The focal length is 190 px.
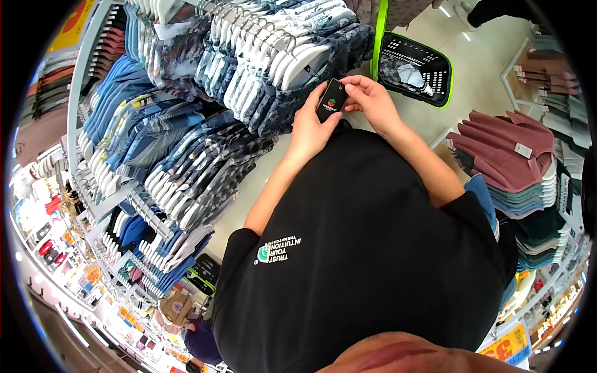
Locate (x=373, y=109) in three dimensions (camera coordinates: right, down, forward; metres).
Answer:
(0.129, -0.158, 0.313)

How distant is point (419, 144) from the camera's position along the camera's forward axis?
31.6cm

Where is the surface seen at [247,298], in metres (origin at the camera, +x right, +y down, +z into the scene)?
(-0.071, 0.131, 0.209)

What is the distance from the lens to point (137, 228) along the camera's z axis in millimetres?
628

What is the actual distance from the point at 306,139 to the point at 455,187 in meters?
0.33

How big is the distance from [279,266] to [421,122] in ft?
5.10

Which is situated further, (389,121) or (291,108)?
(291,108)

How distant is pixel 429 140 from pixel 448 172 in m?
1.33

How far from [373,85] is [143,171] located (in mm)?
662

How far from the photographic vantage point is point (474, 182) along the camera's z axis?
594mm

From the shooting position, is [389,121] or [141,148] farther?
[141,148]

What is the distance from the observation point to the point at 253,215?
412 mm

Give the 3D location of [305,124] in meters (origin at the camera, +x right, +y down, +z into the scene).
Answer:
(0.004, -0.130, 0.338)

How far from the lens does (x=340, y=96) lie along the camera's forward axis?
34.6cm

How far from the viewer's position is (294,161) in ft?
1.18

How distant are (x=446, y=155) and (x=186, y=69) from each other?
65.27 inches

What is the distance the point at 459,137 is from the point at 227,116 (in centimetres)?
129.0

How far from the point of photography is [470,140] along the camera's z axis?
85.3 centimetres

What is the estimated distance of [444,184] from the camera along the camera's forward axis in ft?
1.03

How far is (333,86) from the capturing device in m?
0.33
